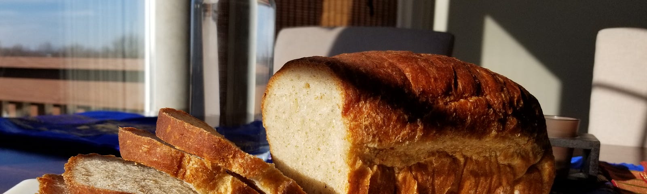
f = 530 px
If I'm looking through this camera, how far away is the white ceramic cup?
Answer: About 68.4 cm.
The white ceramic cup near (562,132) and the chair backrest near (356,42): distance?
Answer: About 78.4 cm.
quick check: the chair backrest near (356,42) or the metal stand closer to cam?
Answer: The metal stand.
